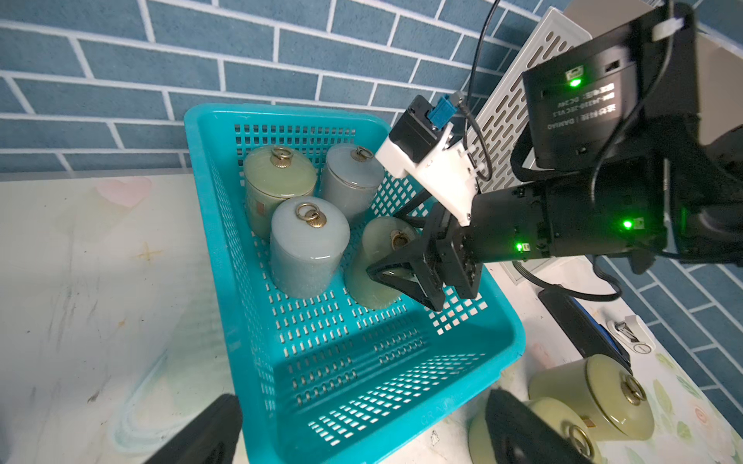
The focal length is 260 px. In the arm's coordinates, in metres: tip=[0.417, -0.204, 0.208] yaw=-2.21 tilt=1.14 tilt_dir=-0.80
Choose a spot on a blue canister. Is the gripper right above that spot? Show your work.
Blue canister: pixel (310, 232)
Going straight down, the gripper lands at: (301, 429)
Gap right in the picture ≈ -0.020 m (measured in the arm's xy plane; from this camera angle, the point appears right of the landing spot)
Gap up in the picture ≈ 0.149 m
Picture right, in the arm's axes = (cos(yaw), sin(yaw)) = (cos(-2.21), sin(-2.21)) = (-0.597, -0.803)
Picture up, in the arm's axes = (-sin(yaw), cos(yaw)) = (0.803, -0.597)
Move = gap right · picture right + gap up · picture up = -0.020 · (-0.597, -0.803) + 0.149 · (0.803, -0.597) = (0.132, -0.073) m
Target = tip + move = (0.417, -0.204) + (0.132, -0.073) = (0.549, -0.277) m
Length of the move = √(0.132² + (-0.073)²) = 0.151 m
Lined up (within 0.02 m)? 0.151 ≥ 0.02, so no
